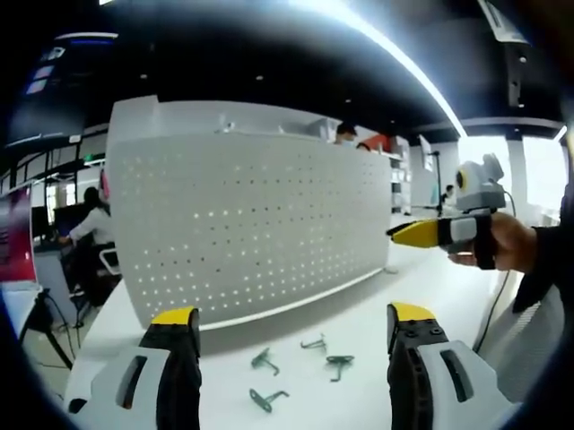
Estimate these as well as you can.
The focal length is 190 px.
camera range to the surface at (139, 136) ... 184.8 cm
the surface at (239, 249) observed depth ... 33.6 cm
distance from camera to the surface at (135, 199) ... 23.7 cm
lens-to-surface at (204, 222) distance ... 30.3 cm
